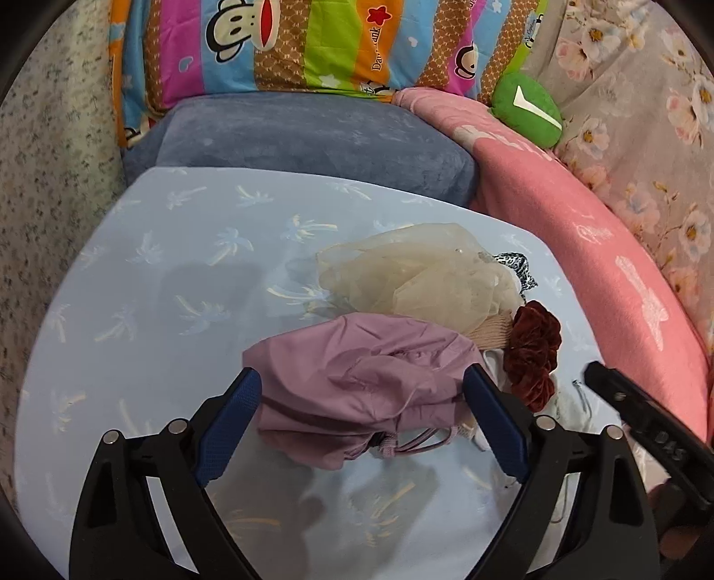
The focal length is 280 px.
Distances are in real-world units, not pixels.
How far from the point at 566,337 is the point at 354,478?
296 mm

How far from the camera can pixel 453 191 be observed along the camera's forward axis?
2.065ft

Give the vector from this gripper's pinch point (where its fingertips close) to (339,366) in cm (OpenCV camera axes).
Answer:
(-1.1, 0.1, -0.3)

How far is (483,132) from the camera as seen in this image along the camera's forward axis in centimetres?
59.7

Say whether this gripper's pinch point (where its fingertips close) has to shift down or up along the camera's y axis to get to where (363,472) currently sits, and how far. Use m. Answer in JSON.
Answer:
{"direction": "down", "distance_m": 0.081}

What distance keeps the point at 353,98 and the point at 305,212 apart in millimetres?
657

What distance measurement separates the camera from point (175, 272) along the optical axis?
0.201 metres

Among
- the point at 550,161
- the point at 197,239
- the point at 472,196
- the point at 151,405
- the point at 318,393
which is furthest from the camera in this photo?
the point at 550,161

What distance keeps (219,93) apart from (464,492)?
877mm

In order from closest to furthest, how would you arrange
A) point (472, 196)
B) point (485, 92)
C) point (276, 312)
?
point (276, 312) → point (472, 196) → point (485, 92)

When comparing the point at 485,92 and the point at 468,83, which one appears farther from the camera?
the point at 485,92

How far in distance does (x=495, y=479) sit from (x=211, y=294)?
0.883 feet

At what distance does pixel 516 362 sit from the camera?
0.515 ft

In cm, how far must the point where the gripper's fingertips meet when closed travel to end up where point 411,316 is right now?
4.3

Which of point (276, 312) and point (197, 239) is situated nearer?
point (276, 312)

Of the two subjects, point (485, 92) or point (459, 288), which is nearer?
point (459, 288)

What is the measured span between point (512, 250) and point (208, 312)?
14.84 inches

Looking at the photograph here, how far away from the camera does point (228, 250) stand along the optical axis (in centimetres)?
23.0

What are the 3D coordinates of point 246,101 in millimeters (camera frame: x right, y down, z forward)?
(-279, -453, 496)

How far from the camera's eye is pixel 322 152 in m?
0.429

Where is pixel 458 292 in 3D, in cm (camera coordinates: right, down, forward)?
(5.8, 0.1, 16.2)

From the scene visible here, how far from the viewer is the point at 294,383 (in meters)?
0.112

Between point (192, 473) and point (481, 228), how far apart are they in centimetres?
39.8

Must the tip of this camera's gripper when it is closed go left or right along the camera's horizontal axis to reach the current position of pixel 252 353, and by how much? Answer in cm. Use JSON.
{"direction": "left", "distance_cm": 5.3}

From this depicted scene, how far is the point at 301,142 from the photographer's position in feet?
1.344

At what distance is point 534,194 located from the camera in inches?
18.62

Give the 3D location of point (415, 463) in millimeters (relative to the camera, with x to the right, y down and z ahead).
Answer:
(35, 117, 158)
